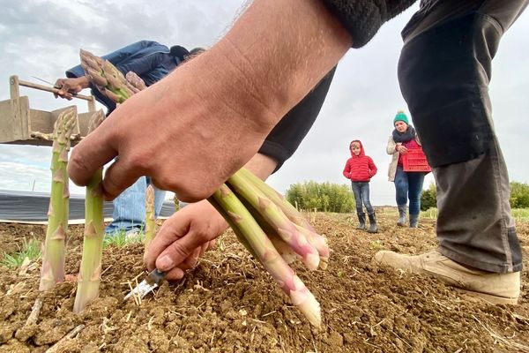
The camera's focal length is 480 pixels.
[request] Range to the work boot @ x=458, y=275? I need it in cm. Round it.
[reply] 85 centimeters
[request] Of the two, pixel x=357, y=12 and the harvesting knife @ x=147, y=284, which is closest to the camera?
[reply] Pixel x=357, y=12
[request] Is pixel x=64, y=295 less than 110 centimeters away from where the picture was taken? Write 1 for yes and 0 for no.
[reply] 1
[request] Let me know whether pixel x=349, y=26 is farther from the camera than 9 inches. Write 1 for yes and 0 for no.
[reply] 1
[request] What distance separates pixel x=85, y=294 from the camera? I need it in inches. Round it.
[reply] 23 inches
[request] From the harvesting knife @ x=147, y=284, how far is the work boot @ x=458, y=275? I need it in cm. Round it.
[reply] 55 centimeters
